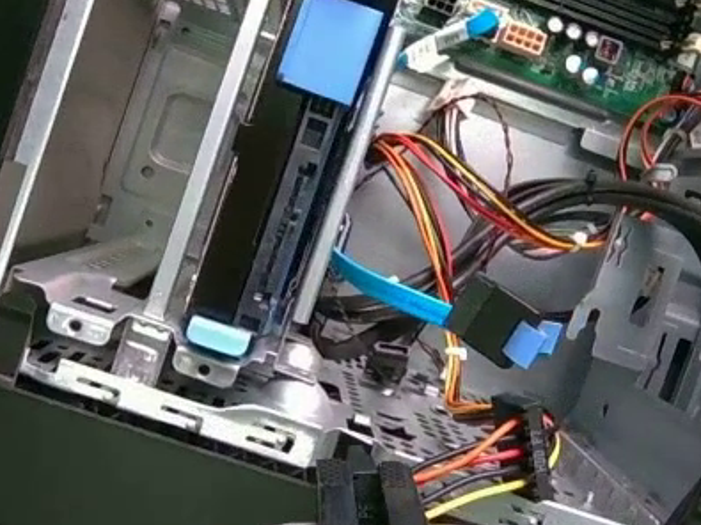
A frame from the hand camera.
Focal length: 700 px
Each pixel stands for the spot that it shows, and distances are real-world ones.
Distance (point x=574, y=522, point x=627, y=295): 5.3 inches
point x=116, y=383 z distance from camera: 7.0 inches
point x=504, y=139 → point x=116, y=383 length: 9.1 inches
